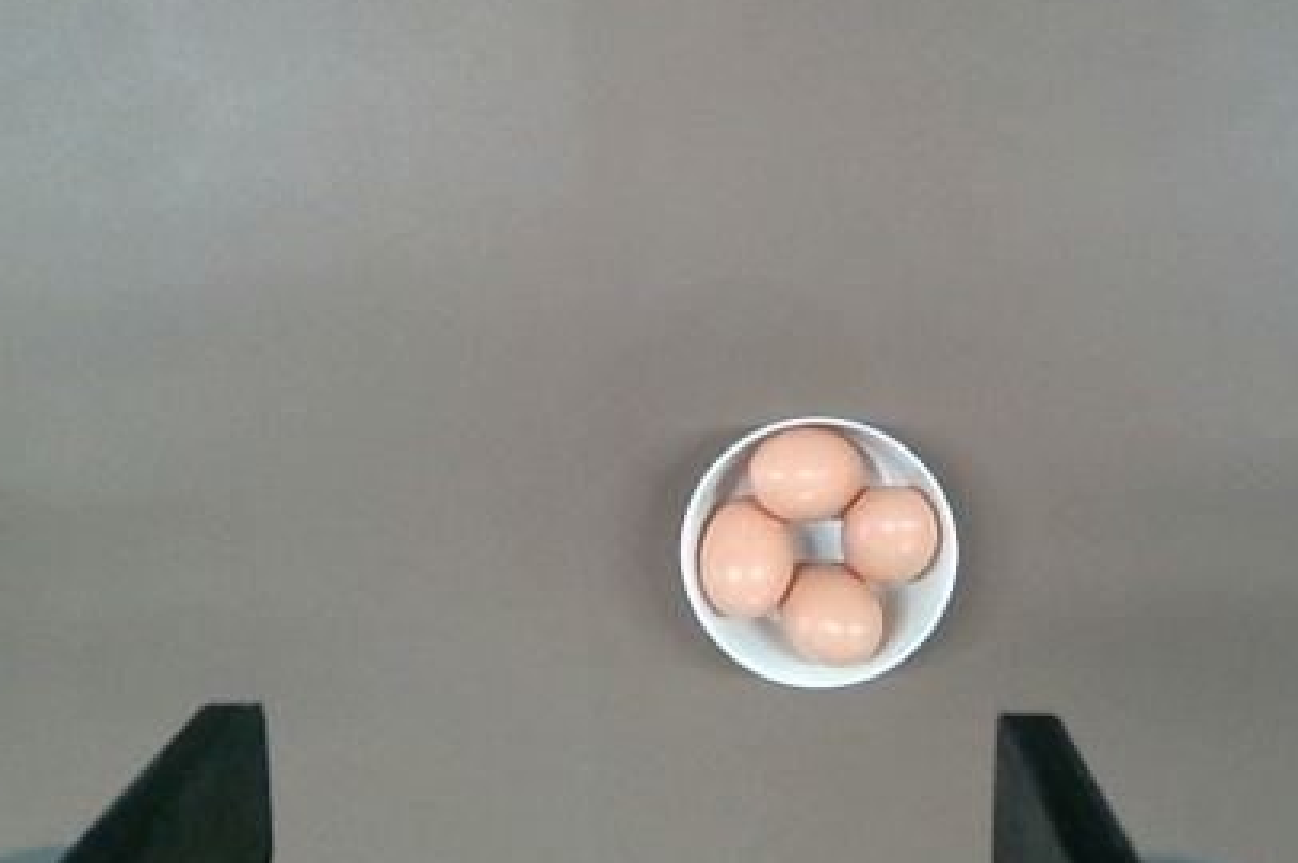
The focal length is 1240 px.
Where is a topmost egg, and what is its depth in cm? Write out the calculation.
Pixel: (804, 468)
Opposite edges: (749, 473), (864, 473)
Apparent size = 864 − 749 = 115 px
True size ≈ 5.0 cm
Distance from the camera = focal length × true size / apparent size = 1240 × 5.0 / 115 = 53.9 cm
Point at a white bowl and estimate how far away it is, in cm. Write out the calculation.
Pixel: (756, 644)
Opposite edges: (682, 551), (957, 551)
Apparent size = 957 − 682 = 275 px
True size ≈ 12.0 cm
Distance from the camera = focal length × true size / apparent size = 1240 × 12.0 / 275 = 54.1 cm
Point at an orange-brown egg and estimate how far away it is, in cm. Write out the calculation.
Pixel: (832, 618)
Opposite edges: (781, 615), (880, 615)
Apparent size = 880 − 781 = 99 px
True size ≈ 4.2 cm
Distance from the camera = focal length × true size / apparent size = 1240 × 4.2 / 99 = 52.6 cm
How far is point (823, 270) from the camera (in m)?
0.57
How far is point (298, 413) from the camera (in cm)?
58.7
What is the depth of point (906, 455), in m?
0.53
